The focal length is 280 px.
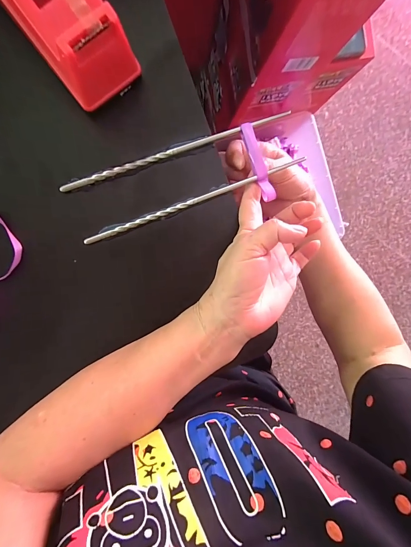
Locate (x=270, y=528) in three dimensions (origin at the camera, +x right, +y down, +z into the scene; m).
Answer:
(0.041, 0.160, 0.176)

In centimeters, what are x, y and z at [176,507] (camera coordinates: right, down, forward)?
(-2.0, 16.2, 19.4)

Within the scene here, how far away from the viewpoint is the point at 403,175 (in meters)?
1.145

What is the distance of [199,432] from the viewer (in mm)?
233

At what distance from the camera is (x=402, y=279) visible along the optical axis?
1.174 m

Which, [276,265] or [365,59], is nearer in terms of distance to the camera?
[276,265]

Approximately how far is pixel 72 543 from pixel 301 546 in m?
0.136

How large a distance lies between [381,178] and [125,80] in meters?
1.199

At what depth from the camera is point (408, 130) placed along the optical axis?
1129 millimetres

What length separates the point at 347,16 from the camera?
32.5 cm

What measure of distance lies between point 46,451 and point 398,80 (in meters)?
1.572

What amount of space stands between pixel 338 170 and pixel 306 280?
93.4cm

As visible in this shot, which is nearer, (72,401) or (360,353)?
(72,401)

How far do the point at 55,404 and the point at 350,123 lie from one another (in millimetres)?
1304

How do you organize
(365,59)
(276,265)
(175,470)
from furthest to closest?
(365,59), (276,265), (175,470)

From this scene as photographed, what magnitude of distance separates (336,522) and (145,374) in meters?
0.154

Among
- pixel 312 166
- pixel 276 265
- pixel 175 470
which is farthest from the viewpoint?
pixel 312 166

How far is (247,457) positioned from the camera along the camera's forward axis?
21.0cm

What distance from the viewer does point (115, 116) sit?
26.8cm

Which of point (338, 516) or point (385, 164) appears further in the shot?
point (385, 164)

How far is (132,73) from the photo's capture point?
0.236m

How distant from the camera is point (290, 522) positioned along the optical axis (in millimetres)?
178

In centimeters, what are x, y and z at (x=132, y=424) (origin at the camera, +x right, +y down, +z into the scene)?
(-6.0, 12.4, 23.0)
